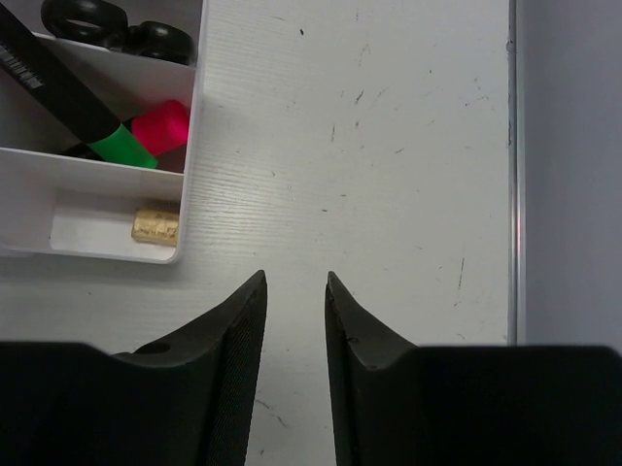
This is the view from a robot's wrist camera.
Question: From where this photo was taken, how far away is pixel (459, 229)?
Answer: 35.7 cm

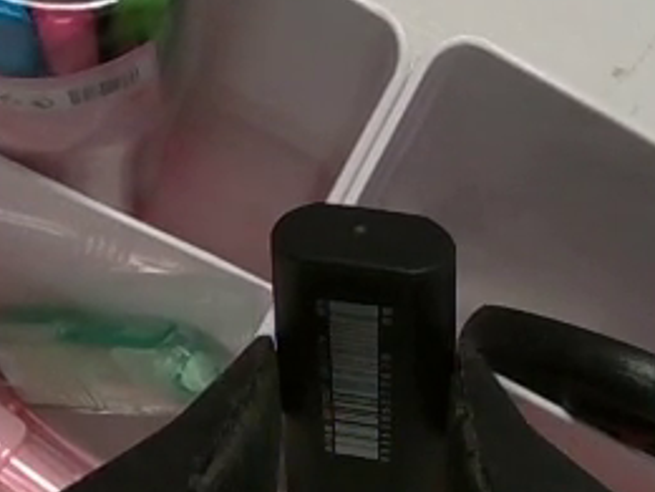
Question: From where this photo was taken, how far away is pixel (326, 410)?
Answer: 14.7 cm

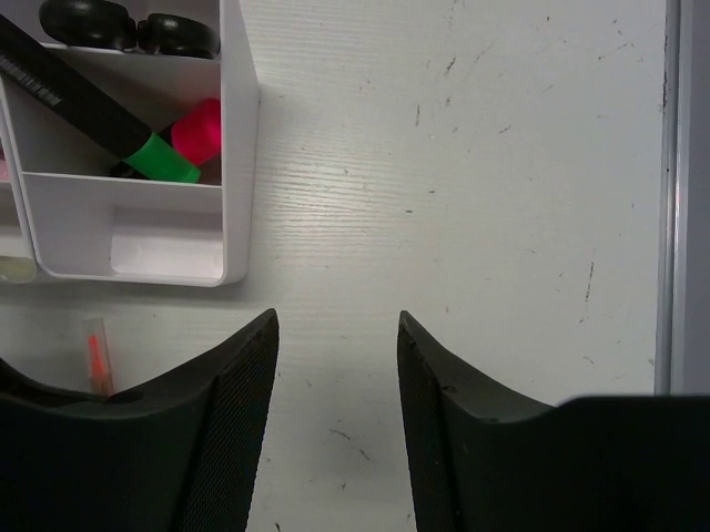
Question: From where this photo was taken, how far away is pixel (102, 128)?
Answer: 19.7 cm

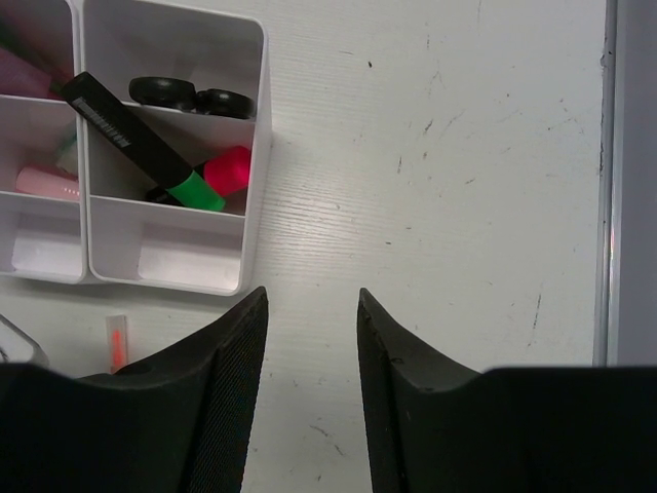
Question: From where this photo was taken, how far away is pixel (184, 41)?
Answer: 23.0 cm

